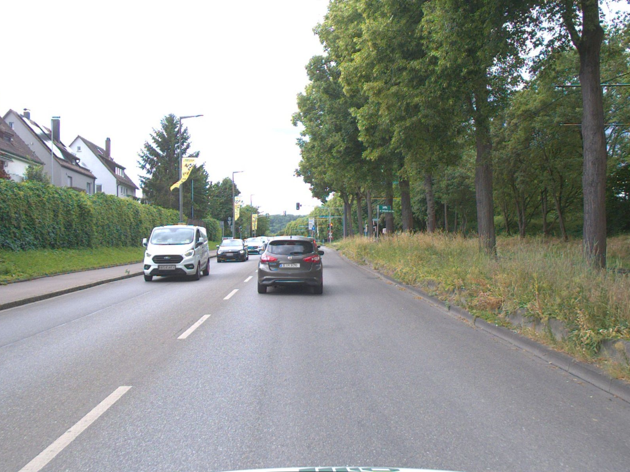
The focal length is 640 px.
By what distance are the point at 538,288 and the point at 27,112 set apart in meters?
65.3

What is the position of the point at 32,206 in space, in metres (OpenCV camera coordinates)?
(-12.20, -1.22, 27.42)

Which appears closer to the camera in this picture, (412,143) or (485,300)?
(485,300)

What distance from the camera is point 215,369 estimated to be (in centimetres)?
733

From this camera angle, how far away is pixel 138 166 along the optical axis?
2924 inches

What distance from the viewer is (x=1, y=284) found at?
64.9 feet

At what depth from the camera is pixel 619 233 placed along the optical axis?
43040 mm

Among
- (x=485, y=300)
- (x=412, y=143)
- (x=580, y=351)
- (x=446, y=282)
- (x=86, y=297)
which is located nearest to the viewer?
(x=580, y=351)

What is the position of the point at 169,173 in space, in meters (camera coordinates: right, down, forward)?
(-17.29, -7.08, 75.80)

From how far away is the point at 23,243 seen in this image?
26525 mm

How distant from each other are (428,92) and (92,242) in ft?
76.3

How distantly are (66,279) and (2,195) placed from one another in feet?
16.0

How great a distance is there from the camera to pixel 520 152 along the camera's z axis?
50.7m

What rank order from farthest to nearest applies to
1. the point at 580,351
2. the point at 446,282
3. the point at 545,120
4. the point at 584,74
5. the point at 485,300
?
the point at 545,120, the point at 446,282, the point at 584,74, the point at 485,300, the point at 580,351

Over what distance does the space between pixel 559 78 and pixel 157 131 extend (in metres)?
65.8

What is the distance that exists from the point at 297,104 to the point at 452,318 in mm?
26639

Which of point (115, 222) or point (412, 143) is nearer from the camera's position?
point (412, 143)

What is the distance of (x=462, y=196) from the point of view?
6937cm

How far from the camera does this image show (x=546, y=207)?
167 feet

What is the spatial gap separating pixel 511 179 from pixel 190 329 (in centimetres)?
4797

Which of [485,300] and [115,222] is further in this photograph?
[115,222]

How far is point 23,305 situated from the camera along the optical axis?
1549 centimetres

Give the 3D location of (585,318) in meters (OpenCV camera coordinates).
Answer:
(3.60, 1.04, 8.47)
